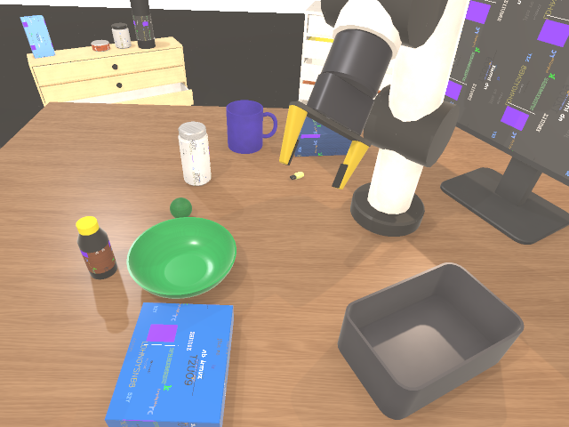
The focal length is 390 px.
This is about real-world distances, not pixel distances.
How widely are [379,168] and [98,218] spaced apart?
547 mm

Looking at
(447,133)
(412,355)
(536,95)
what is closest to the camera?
(412,355)

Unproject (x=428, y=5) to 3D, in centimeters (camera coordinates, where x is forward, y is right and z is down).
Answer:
(44.2, 16.1, -23.4)

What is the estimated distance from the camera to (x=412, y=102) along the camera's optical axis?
1.954ft

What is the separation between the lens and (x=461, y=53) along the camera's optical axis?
2.693 ft

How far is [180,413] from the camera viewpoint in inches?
17.46

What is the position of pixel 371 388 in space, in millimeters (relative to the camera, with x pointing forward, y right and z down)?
(501, 111, 225)

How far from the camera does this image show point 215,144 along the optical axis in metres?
0.98

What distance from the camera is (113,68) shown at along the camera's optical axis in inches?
74.36

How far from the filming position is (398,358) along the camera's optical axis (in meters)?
0.55

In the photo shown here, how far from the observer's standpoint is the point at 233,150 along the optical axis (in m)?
0.96

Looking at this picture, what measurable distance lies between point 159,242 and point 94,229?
0.395ft

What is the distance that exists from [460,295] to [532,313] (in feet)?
0.42

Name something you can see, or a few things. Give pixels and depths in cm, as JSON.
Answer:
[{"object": "jar", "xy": [195, 153], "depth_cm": 78.2}, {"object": "bowl", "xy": [181, 257], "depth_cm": 67.1}, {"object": "mug", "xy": [246, 126], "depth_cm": 90.6}, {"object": "bin", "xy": [425, 337], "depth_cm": 57.8}]

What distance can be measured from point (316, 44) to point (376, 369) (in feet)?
6.85

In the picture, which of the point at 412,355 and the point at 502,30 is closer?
the point at 412,355

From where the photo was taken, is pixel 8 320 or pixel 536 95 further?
pixel 536 95

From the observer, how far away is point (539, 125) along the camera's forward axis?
73.3 cm
